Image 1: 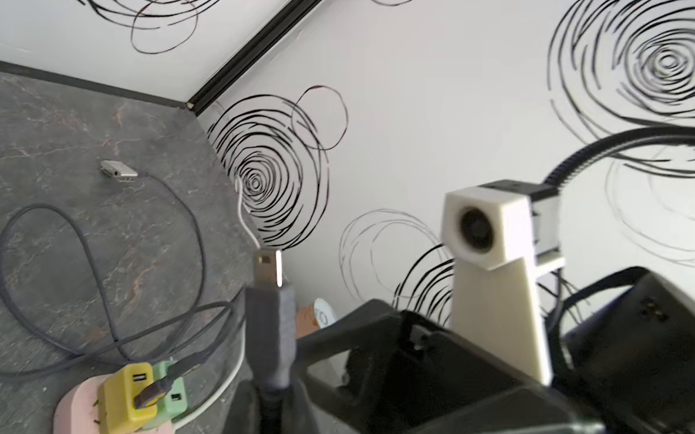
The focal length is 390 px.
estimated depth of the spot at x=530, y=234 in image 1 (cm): 20
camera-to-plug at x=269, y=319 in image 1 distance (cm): 9
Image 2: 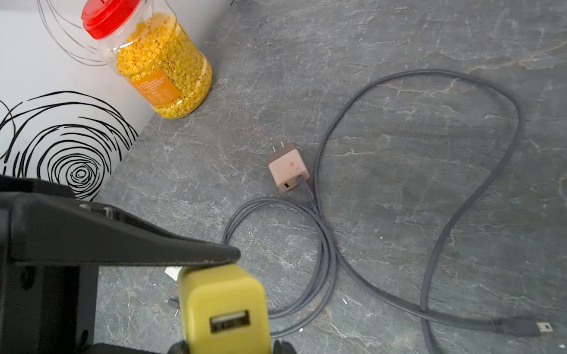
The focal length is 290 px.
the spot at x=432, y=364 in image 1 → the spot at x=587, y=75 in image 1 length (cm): 62
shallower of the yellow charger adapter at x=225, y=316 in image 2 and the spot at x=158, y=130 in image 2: yellow charger adapter at x=225, y=316 in image 2
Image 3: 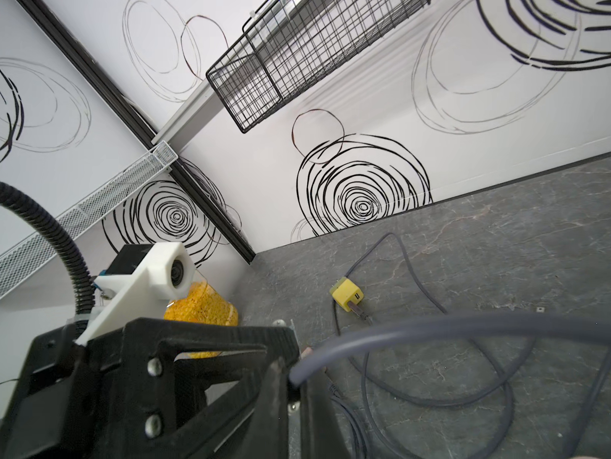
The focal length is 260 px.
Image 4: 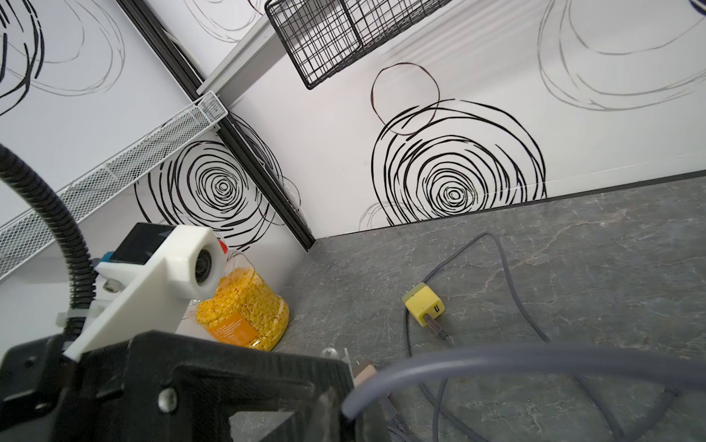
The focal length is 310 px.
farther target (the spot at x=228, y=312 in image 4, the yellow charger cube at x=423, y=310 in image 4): spot at x=228, y=312 in image 4
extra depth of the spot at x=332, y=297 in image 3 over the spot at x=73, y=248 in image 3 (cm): 34
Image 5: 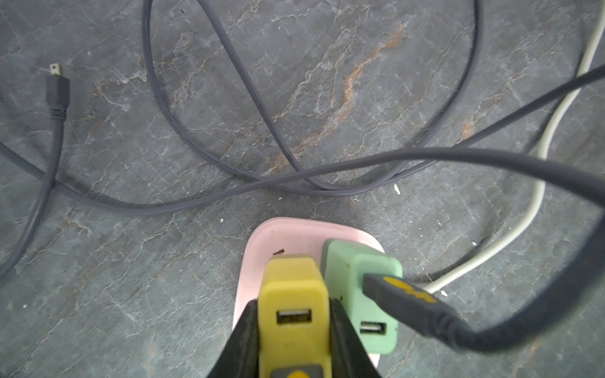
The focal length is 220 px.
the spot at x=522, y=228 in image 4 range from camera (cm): 46
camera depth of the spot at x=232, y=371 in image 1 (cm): 50
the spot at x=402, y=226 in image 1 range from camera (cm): 76
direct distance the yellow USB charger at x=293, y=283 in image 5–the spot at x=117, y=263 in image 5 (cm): 15
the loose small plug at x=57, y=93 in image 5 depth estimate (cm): 15
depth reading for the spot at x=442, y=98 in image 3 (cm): 45
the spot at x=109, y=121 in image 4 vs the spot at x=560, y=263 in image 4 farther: spot at x=109, y=121 in image 4
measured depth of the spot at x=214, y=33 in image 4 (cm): 62
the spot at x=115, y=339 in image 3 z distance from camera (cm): 11
